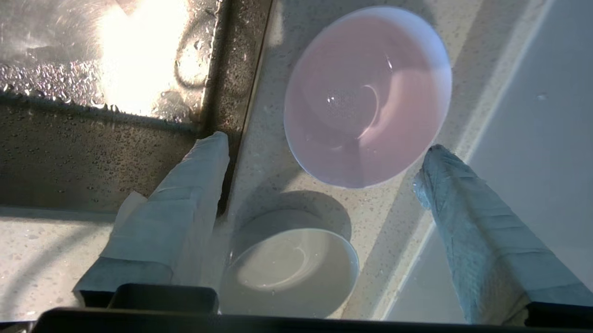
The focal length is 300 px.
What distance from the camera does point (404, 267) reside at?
1.001ft

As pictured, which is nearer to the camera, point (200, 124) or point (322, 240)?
point (322, 240)

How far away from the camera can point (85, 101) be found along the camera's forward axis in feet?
1.193

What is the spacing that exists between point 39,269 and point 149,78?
23.9 cm

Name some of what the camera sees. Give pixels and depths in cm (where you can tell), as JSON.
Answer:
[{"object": "pale pink bowl", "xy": [368, 94], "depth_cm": 25.0}, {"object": "sink basin", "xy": [93, 134]}, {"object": "counter", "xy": [259, 152], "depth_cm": 24.8}]

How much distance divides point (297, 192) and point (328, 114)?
7.5 cm

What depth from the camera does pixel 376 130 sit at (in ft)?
0.839

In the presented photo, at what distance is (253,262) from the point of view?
279 millimetres

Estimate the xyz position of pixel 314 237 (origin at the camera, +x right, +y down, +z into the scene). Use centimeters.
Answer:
(1.6, 6.8, 28.6)

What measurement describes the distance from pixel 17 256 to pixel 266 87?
0.764 ft

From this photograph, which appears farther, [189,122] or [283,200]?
[189,122]

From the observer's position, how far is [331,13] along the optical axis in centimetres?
22.1

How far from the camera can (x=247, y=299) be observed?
277 mm

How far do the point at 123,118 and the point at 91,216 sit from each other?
0.182 metres

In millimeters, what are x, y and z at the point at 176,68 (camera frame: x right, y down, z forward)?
(-154, -126, 376)

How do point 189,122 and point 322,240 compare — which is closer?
point 322,240

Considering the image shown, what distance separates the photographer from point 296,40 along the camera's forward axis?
225mm

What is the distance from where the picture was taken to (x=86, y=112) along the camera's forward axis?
365 millimetres
